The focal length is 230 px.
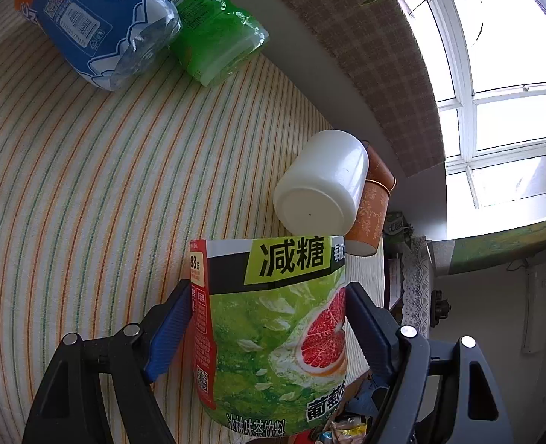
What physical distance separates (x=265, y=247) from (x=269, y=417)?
71 millimetres

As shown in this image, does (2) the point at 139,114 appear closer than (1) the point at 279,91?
Yes

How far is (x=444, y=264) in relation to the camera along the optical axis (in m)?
1.481

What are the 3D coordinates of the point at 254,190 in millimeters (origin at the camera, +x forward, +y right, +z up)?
(189, -15, 26)

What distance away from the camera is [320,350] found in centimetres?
8.1

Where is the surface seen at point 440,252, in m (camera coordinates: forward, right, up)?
(1.103, 0.992, -0.175)

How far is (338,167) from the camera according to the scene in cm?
17.4

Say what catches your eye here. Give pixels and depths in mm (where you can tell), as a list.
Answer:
- blue-labelled bottle cup (104,32)
- cut green tea bottle cup (277,335): 76 mm

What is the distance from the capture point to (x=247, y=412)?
0.229 ft

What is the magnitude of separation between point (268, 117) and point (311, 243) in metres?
0.177

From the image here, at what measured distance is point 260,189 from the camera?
194 mm

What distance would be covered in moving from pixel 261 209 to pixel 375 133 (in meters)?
0.357

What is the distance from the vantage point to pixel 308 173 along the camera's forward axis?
0.167 m

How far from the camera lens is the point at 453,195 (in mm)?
1675

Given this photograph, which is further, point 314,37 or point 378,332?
point 314,37

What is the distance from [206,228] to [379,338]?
0.394 feet

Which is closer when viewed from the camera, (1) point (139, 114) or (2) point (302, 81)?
(1) point (139, 114)

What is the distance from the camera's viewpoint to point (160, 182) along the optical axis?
12.6cm
